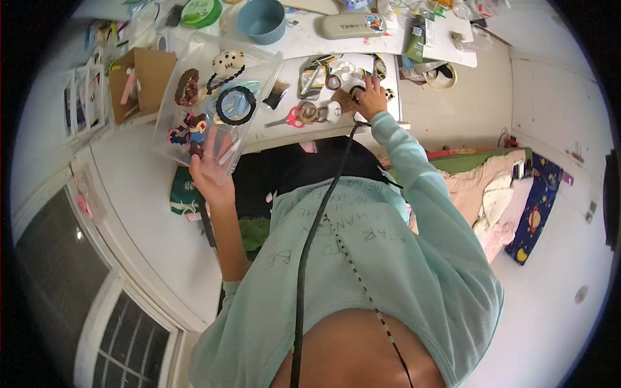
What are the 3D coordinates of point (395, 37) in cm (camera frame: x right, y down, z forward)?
(21.2, -42.2, 35.7)

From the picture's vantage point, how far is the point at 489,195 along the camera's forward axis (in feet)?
3.14

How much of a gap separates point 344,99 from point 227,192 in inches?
15.45

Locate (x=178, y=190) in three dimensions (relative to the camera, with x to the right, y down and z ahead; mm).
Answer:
(-700, -46, 843)

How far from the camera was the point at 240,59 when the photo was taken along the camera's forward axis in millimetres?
228

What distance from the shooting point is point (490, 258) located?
3.916 ft

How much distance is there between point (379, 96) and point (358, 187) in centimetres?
23.1

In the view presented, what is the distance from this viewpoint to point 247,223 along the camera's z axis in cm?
84.6

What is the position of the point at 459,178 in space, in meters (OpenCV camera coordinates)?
(0.812, -0.121, 0.898)

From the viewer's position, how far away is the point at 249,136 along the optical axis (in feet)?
1.74

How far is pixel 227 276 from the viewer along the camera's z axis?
33.8 cm

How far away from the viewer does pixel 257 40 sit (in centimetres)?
33.8

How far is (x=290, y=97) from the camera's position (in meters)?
0.48

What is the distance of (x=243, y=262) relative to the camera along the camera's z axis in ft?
1.18
